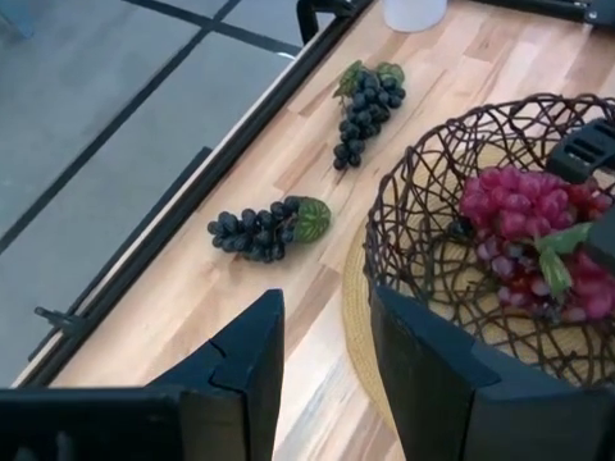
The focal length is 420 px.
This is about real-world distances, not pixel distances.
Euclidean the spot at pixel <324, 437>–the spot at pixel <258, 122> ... 0.42 m
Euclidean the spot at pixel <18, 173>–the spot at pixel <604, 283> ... 2.35 m
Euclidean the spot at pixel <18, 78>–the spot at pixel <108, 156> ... 1.04 m
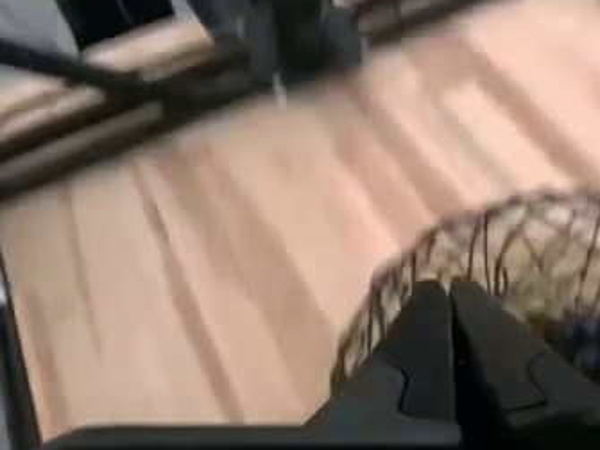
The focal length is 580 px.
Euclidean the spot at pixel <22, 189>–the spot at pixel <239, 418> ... 0.33 m
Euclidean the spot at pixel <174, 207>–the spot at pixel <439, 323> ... 0.51 m
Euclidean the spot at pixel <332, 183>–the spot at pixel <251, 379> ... 0.20 m
